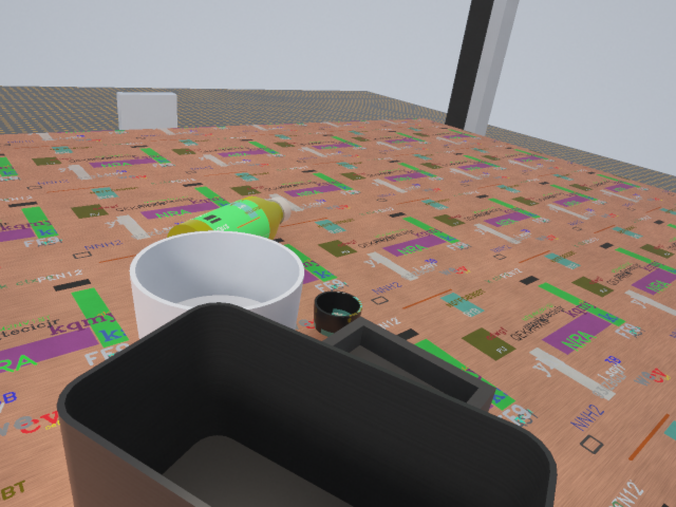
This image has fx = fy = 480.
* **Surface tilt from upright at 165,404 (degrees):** 0
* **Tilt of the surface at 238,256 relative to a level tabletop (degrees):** 87
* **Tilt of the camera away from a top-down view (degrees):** 64
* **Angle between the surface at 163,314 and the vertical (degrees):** 3
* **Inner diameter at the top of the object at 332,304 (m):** 0.036
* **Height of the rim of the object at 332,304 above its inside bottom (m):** 0.020
